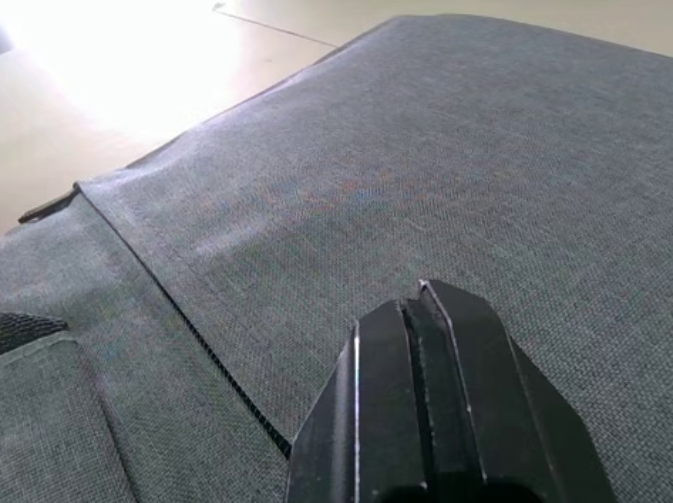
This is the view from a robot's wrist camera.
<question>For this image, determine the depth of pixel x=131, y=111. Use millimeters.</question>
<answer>371 millimeters</answer>
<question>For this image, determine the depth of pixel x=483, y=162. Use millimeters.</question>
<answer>153 millimeters</answer>
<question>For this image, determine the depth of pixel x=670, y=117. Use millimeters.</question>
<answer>157 millimeters</answer>
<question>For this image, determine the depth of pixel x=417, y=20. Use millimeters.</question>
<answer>260 millimeters</answer>
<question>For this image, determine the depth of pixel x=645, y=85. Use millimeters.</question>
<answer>175 millimeters</answer>
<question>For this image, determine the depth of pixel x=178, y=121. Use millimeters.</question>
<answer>338 millimeters</answer>
